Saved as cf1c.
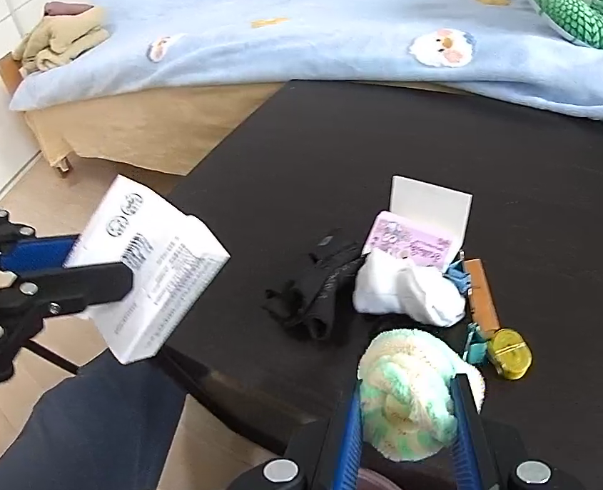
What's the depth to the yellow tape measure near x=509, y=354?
0.230 meters.
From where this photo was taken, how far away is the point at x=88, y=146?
1.156 meters.
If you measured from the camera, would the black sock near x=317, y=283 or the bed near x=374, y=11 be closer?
The black sock.
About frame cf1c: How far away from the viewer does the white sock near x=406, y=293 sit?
0.259 meters.
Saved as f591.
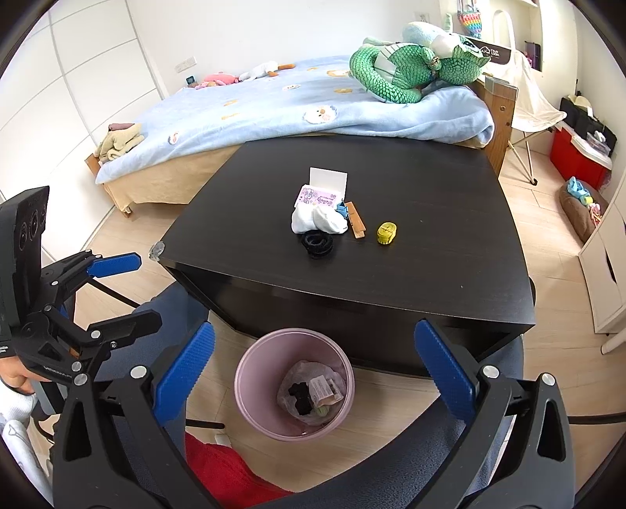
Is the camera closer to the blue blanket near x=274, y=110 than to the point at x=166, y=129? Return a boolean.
True
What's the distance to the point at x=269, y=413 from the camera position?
0.419 meters.
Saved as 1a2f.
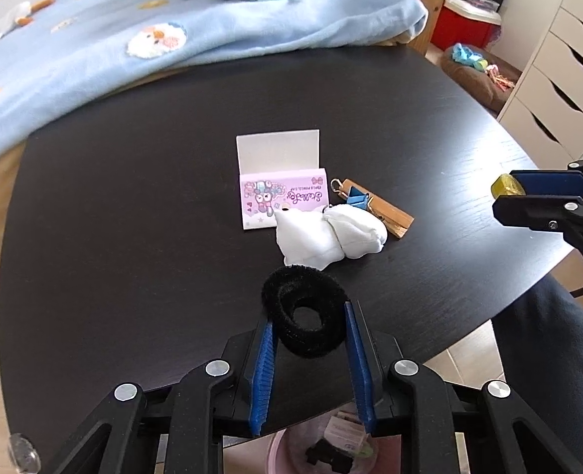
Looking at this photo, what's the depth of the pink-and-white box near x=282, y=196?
0.220 meters.
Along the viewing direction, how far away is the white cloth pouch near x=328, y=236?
0.184 meters.
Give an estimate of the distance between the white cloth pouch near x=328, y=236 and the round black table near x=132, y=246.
0.145 meters.
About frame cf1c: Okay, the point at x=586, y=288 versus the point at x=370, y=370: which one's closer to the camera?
The point at x=370, y=370.
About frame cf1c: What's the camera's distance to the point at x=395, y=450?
0.104 meters.
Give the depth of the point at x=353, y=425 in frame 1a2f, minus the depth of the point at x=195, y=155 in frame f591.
-0.254 meters.
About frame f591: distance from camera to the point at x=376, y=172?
0.387 meters.
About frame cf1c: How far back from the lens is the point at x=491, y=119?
0.419 meters.
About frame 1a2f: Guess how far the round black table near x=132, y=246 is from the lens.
0.210 meters.
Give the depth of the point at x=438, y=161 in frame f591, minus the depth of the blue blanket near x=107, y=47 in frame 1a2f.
0.073 meters.
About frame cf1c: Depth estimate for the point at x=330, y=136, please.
0.463 meters.
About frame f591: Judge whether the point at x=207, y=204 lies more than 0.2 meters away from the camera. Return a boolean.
True
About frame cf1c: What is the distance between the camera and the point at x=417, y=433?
0.099 meters.
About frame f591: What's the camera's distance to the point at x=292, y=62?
1.264 meters.
